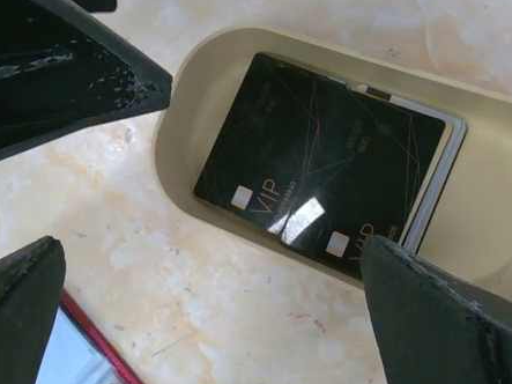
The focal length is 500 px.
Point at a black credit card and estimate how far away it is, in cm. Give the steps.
Pixel: (318, 164)
Edges: (225, 122), (413, 205)
Span in the image = sqrt((413 - 225)^2 + (205 - 122)^2) = 206 px
Physical span ≈ 10.5 cm
Depth = focal length * physical span / span in the image = 500 * 10.5 / 206 = 25.5 cm
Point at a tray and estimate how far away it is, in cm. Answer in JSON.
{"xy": [502, 231], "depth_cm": 23.9}
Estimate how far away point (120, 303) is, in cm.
29.6
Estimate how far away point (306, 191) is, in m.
0.26
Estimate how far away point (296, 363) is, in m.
0.26
